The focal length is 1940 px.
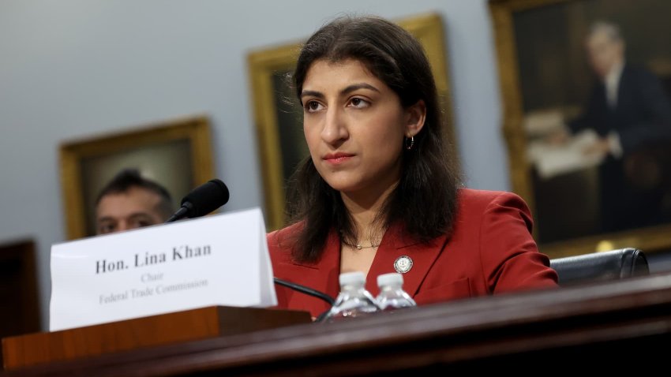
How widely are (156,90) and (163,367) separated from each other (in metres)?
11.0

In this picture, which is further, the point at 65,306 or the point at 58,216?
the point at 58,216

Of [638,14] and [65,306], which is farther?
[638,14]

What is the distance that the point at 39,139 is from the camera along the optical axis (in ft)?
47.4

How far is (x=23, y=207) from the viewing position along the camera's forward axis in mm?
14454

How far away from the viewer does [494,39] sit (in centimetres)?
1219

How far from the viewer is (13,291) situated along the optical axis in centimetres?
1447

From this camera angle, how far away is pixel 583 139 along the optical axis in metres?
11.8

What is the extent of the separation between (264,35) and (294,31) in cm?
24

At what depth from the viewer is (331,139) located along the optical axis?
589 cm

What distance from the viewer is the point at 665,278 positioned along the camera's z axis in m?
2.69

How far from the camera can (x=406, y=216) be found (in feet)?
20.3

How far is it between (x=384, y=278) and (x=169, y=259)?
1.43ft

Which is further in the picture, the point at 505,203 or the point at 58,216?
the point at 58,216

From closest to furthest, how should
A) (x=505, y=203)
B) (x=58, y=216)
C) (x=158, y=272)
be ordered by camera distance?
(x=158, y=272), (x=505, y=203), (x=58, y=216)

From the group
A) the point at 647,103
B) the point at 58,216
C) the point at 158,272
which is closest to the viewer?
the point at 158,272

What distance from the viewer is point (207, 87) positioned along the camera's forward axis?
13683 mm

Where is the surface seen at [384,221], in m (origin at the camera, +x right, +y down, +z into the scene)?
(0.16, 0.11, 6.29)

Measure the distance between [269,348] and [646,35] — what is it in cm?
896

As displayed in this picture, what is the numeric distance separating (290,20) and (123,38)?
1.46 meters

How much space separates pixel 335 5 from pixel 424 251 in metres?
7.26

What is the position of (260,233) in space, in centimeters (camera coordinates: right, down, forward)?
(-15, 9, 390)

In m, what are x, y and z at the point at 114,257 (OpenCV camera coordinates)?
(-0.45, 0.14, 4.01)
